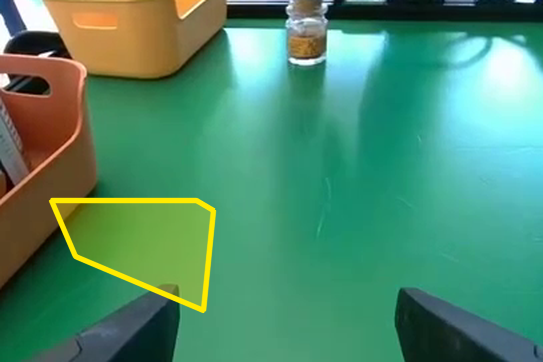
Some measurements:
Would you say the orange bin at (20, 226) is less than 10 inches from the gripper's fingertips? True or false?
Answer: true
